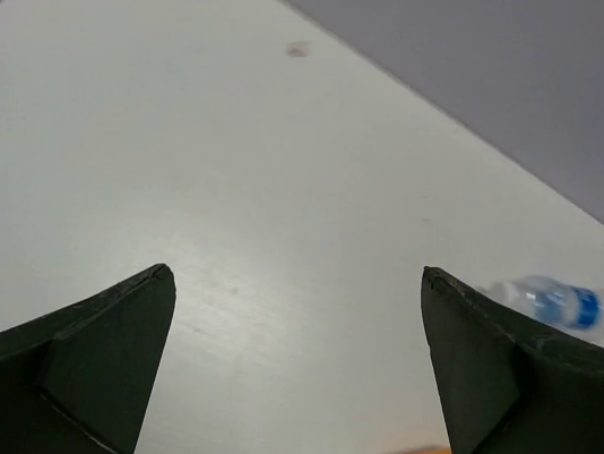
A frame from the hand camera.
* **pixel column 445, row 102 z-depth:** 59.8 cm
* **camera range to pixel column 86, row 170:** 41.6 cm
* **pixel column 538, row 133 range from camera:** 58.4 cm
